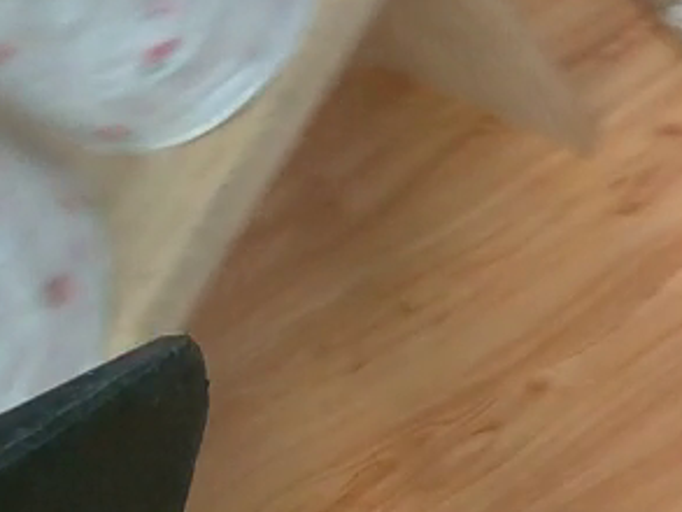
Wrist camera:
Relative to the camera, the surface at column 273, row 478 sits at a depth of 53cm.
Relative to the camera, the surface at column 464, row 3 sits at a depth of 37cm.
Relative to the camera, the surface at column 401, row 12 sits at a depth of 44cm.
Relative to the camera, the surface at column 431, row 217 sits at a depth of 53cm.
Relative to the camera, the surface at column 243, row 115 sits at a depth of 32cm.
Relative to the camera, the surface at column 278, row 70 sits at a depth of 31cm.
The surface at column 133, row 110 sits 30cm from the camera.
